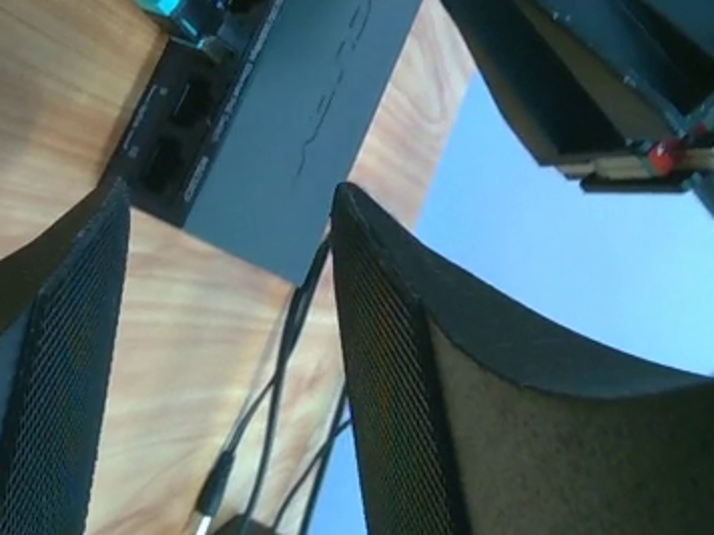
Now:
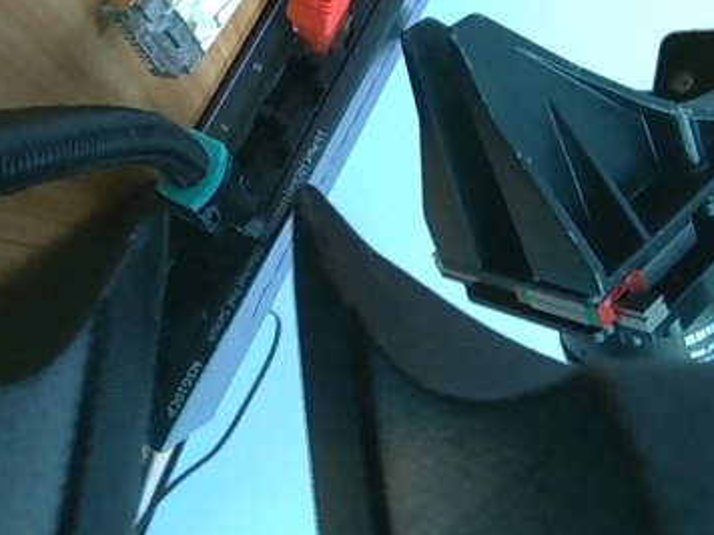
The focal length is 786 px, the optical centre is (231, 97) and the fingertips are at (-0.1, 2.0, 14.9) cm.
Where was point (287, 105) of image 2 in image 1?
out of view
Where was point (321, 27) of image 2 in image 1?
out of view
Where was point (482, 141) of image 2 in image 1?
[527, 17]
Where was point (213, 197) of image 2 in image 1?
[182, 5]
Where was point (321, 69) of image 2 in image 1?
out of view
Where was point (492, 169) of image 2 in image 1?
[547, 43]
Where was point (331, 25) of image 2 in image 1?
out of view
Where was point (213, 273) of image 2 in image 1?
[214, 89]
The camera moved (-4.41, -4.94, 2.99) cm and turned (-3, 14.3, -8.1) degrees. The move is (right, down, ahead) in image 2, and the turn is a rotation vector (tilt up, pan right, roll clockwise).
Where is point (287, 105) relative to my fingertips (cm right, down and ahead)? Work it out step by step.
Same point in image 1: out of view, so can't triangulate
Depth ≈ 15.8 cm
Right of the camera = (x − centre x) × depth / focal length = (287 − 231) × 15.8 / 786 = 1.1 cm
Down from the camera = (y − centre y) × depth / focal length = (105 − 97) × 15.8 / 786 = 0.2 cm
From the fingertips = (right, down, depth) − fingertips = (1.1, 0.2, 15.8) − (-0.1, 2.0, 14.9) = (1.2, -1.8, 0.9) cm
Would the fingertips close on that exact spot? no
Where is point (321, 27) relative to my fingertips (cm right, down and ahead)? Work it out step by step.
Same point in image 1: out of view, so can't triangulate
Depth ≈ 14.4 cm
Right of the camera = (x − centre x) × depth / focal length = (321 − 231) × 14.4 / 786 = 1.6 cm
Down from the camera = (y − centre y) × depth / focal length = (27 − 97) × 14.4 / 786 = -1.3 cm
From the fingertips = (right, down, depth) − fingertips = (1.6, -1.3, 14.4) − (-0.1, 2.0, 14.9) = (1.7, -3.3, -0.5) cm
Would the fingertips close on that exact spot? no
